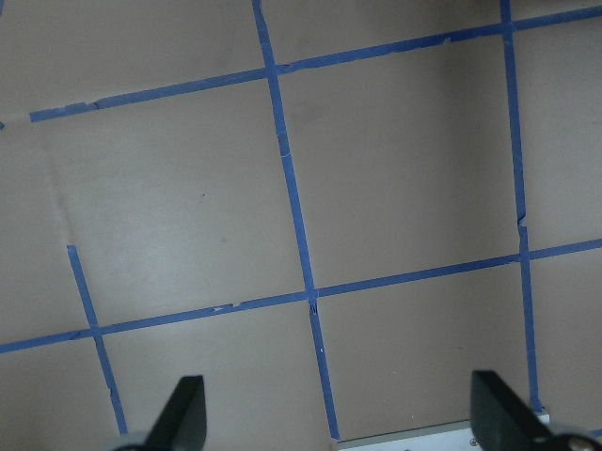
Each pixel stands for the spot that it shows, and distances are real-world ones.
The distance of pixel (x=564, y=241) from pixel (x=322, y=130) is about 292 mm.
Depth comparison of pixel (x=91, y=372) and pixel (x=388, y=26): the farther is pixel (x=91, y=372).
Seen from the camera, pixel (x=564, y=241) lies at a depth of 477 mm.
As the crow flies, pixel (x=583, y=133) to pixel (x=262, y=392) is 449 mm.
The camera is separated from pixel (x=564, y=230) by 474 mm.
The camera sees pixel (x=262, y=392) at a depth of 510 mm.
From the lens, pixel (x=583, y=133) is about 453 mm away.
